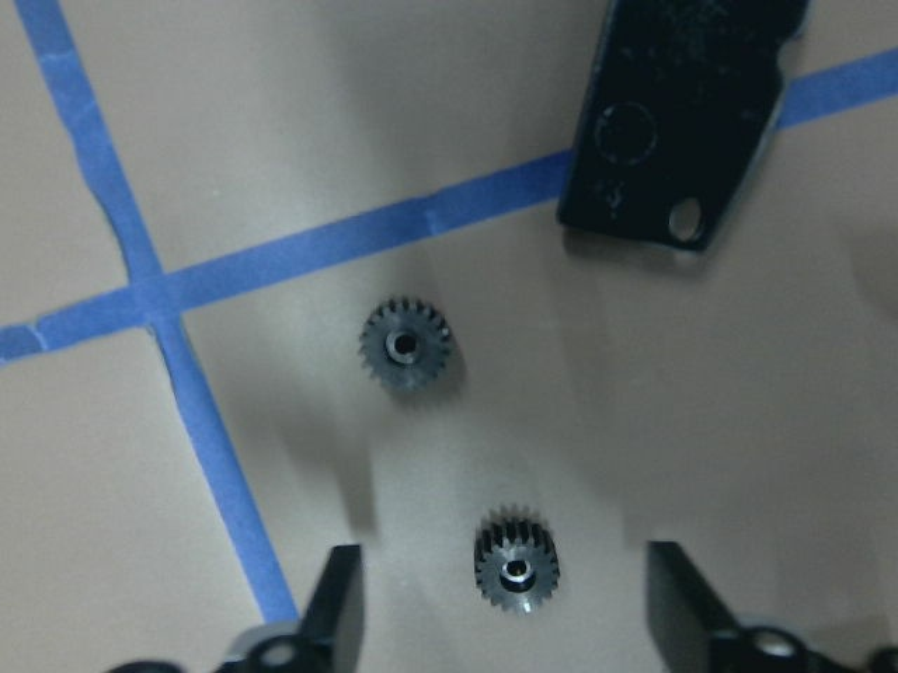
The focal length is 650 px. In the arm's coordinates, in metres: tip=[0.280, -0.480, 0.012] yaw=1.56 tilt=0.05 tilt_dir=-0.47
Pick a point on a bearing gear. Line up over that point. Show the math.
Bearing gear: pixel (407, 337)
Spot straight below the gripper: (502, 558)
Error right in the picture ≈ -0.023 m
Error up in the picture ≈ 0.058 m
Picture right, in the arm's axes = (cos(yaw), sin(yaw)) = (cos(1.56), sin(1.56)) = (0.011, 1.000)
Picture up, in the arm's axes = (-sin(yaw), cos(yaw)) = (-1.000, 0.011)
Move = error right * picture right + error up * picture up = -0.023 * (0.011, 1.000) + 0.058 * (-1.000, 0.011) = (-0.058, -0.022) m
Goal = tip + move = (0.280, -0.480) + (-0.058, -0.022) = (0.222, -0.502) m
Distance to move = sqrt((-0.058)^2 + (-0.022)^2) = 0.062 m
Lined up before the move (within 0.02 m)? 0.062 >= 0.02, so no
